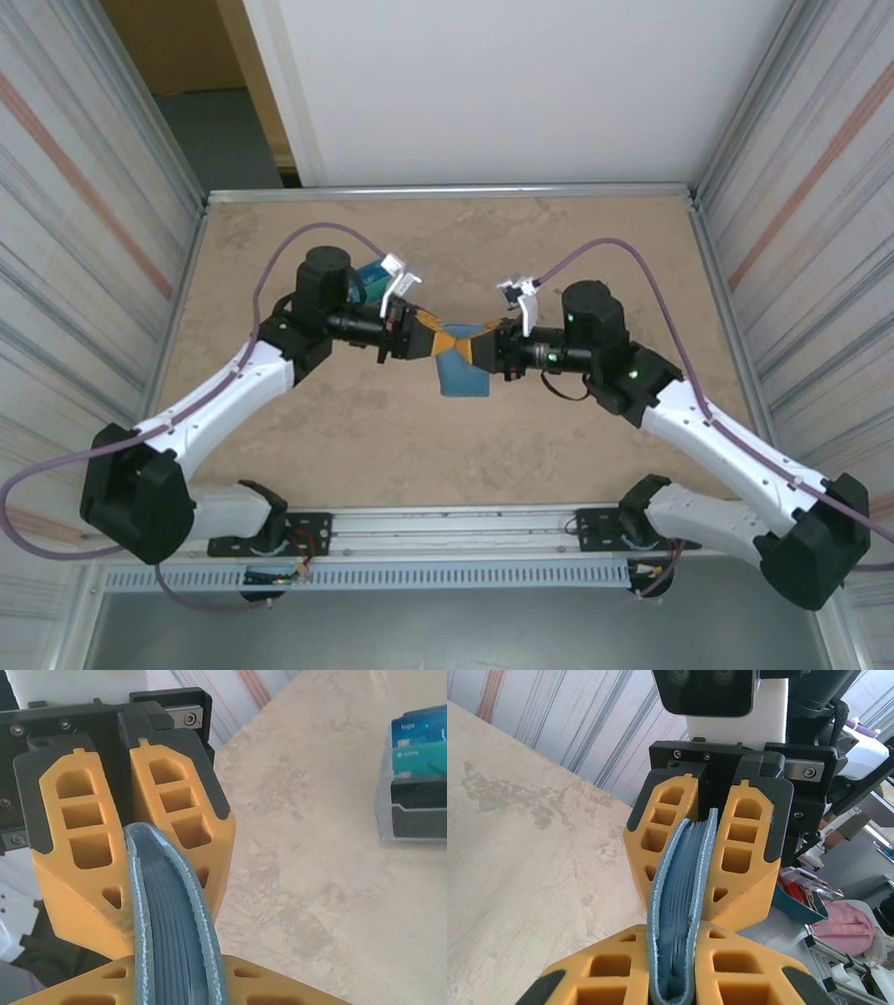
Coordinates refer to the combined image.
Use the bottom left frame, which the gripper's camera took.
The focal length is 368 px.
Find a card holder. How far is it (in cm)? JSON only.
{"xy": [172, 907], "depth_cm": 7.7}
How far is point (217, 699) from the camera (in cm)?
72.9
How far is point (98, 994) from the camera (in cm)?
7.2
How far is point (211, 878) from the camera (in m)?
0.104
